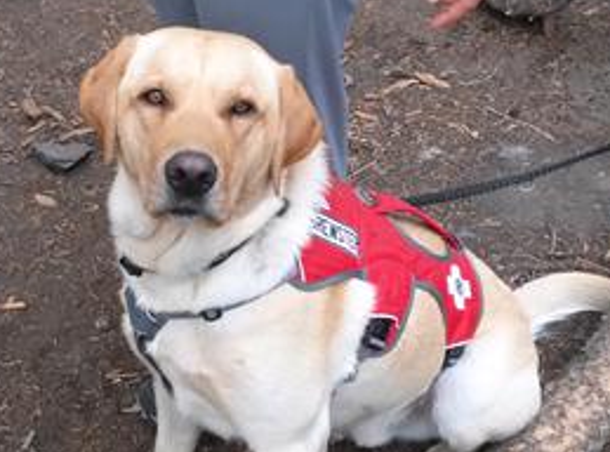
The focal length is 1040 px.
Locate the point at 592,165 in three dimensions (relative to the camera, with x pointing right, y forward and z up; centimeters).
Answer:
(107, 401, 23)

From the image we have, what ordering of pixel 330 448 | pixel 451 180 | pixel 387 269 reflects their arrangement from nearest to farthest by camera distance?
pixel 387 269, pixel 330 448, pixel 451 180

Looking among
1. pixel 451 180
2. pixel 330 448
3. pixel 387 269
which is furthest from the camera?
pixel 451 180

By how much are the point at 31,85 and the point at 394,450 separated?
2279mm

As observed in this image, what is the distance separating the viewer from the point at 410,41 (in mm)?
4611

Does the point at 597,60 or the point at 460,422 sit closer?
the point at 460,422

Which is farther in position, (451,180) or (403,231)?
(451,180)

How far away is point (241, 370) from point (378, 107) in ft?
7.44

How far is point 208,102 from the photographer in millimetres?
2011

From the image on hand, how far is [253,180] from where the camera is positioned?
2.07 metres

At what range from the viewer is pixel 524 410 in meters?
2.75

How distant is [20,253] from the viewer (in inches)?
141

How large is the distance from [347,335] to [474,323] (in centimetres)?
49

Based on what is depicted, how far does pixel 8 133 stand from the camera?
409cm

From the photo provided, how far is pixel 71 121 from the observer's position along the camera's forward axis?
417 centimetres

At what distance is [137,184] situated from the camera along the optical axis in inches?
82.9

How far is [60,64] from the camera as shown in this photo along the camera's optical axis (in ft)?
14.6

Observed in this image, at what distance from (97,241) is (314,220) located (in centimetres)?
155

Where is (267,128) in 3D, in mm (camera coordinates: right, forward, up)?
(-76, 2063, 195)

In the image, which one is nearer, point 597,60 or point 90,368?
point 90,368

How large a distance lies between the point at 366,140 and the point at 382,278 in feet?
5.85

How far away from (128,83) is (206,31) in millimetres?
192

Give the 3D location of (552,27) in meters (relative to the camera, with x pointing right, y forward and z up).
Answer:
(1.08, 4.62, 0.87)
